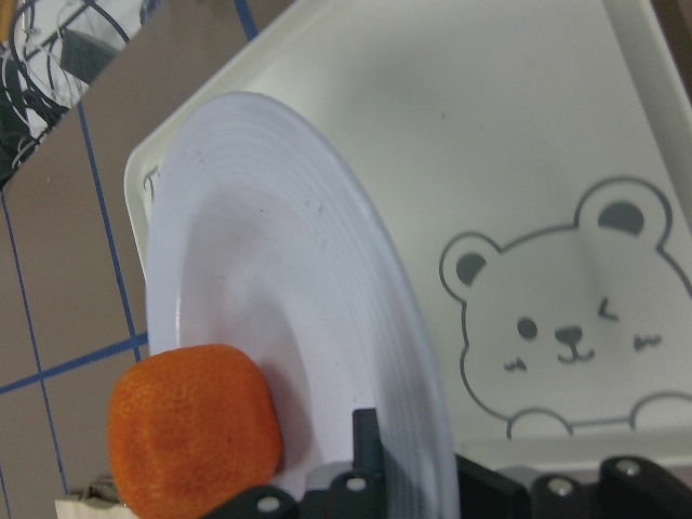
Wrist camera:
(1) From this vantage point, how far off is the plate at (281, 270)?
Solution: 22.7 cm
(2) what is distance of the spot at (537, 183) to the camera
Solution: 22.4 cm
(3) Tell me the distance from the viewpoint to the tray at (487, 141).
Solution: 23.6 cm
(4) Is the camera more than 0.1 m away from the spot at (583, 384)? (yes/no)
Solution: yes
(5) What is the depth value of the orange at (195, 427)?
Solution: 26.0 cm
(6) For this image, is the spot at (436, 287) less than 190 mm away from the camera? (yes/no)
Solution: no
